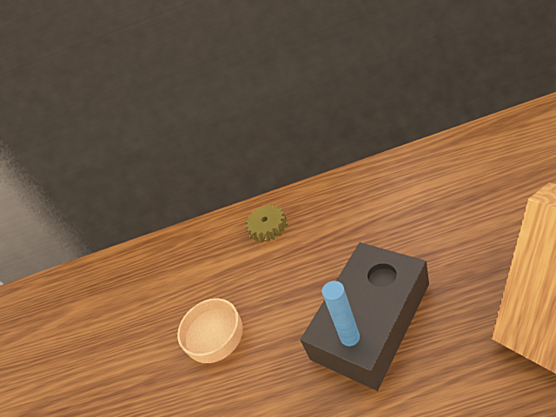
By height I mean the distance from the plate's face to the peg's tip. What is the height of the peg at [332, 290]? 6 centimetres
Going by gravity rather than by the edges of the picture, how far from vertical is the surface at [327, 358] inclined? 0 degrees
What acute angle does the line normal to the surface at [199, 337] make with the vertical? 0 degrees
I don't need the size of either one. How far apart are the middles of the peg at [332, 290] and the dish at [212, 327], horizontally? 13 centimetres
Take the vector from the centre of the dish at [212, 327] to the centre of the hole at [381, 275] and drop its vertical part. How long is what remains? 16 centimetres
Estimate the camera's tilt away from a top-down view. 48 degrees
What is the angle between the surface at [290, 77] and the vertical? 0 degrees
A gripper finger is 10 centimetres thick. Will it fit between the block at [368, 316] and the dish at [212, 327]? no
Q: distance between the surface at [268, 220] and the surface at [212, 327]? 13 centimetres
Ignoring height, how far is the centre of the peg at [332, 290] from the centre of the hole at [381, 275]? 6 centimetres
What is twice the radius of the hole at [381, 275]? 2 centimetres
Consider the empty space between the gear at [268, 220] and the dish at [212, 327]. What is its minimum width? 8 centimetres
